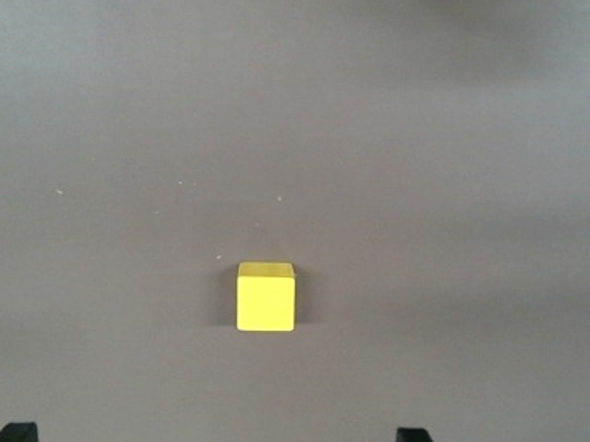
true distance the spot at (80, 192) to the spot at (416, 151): 31 cm
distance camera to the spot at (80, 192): 54 cm
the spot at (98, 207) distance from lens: 55 cm
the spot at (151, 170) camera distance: 54 cm
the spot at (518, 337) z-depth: 59 cm
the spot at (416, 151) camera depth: 55 cm
